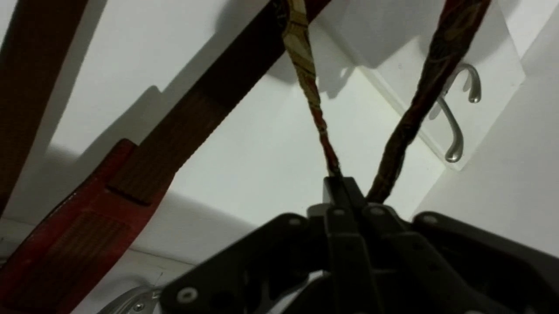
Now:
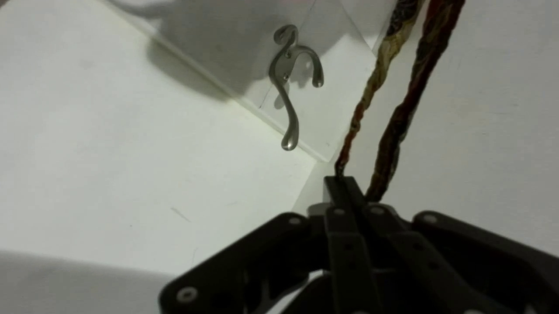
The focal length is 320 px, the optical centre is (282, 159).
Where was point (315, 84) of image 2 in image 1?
[471, 100]
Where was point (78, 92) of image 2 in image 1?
[292, 100]
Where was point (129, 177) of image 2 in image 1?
[308, 168]
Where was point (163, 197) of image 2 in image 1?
hidden
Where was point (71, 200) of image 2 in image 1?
[270, 183]
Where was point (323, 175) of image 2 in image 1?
[453, 182]
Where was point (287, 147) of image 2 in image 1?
[451, 159]
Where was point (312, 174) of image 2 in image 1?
[439, 180]
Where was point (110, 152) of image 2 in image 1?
[301, 148]
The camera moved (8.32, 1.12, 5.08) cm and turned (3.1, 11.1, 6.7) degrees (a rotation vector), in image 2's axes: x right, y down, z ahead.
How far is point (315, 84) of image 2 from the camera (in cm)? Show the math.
Same point in image 1: (471, 100)
Lens distortion: small
Corrected for the turn = (471, 100) rotated by (-3.1, -11.1, -6.7) degrees = (388, 106)
Parallax in x = 388 - 315 = 73 px
Pixels from centre = 388 - 282 = 106 px
Depth = (focal length * move right - pixels from centre * move ahead) / parallax = (320 * 8.32 - 106 * 5.08) / 73 = (2662.4 - 538.48) / 73 = 2123.92 / 73 = 29.1 cm
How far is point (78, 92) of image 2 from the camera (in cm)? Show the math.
Same point in image 1: (292, 100)
Lens distortion: small
Corrected for the turn = (292, 100) rotated by (-3.1, -11.1, -6.7) degrees = (224, 120)
Parallax in x = 224 - 78 = 146 px
Pixels from centre = 224 - 282 = -58 px
Depth = (focal length * move right - pixels from centre * move ahead) / parallax = (320 * 8.32 - (-58) * 5.08) / 146 = (2662.4 - (-294.64)) / 146 = 2957.04 / 146 = 20.3 cm
